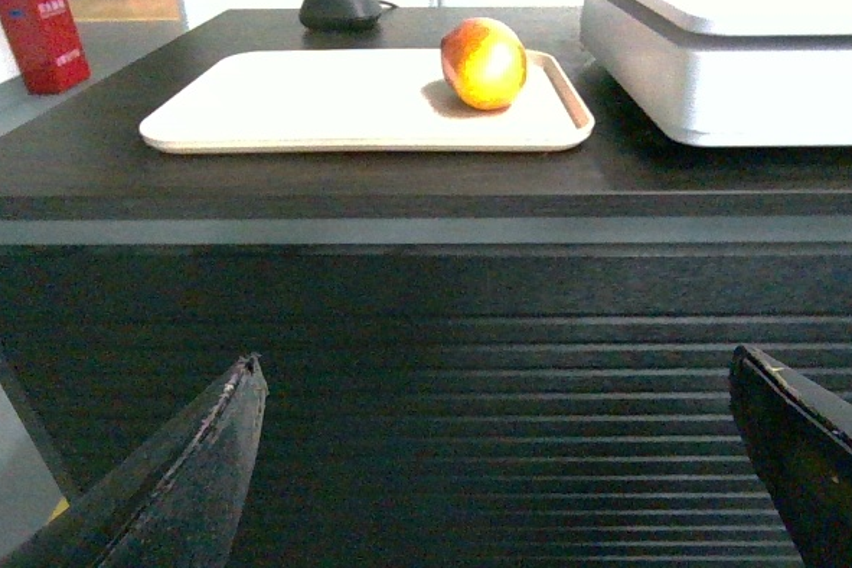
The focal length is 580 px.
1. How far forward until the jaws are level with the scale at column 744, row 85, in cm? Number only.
23.7
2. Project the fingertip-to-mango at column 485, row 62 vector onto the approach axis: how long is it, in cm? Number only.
33.6
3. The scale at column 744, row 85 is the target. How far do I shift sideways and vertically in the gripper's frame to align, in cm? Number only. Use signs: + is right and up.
(15.8, -2.1)
